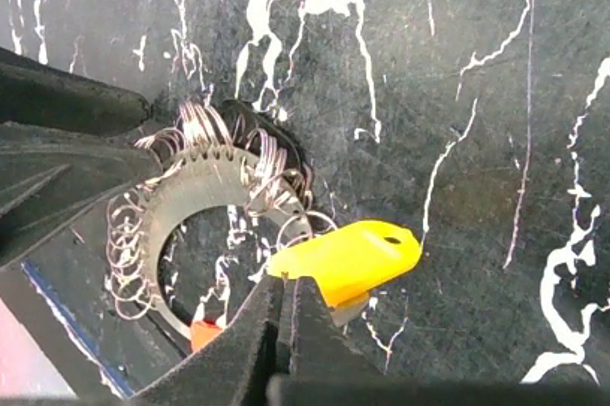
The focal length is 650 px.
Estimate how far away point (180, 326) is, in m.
0.313
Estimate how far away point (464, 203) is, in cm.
18.7
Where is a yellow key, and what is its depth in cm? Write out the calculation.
Location: (352, 255)
Edges: (333, 230), (359, 299)
Size in pixels = √((359 − 333)² + (299 − 230)²) = 74 px
True size ≈ 2.0 cm
Distance from the camera = focal length × true size / size in pixels = 650 × 2.0 / 74 = 17.6 cm
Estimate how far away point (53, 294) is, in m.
0.429
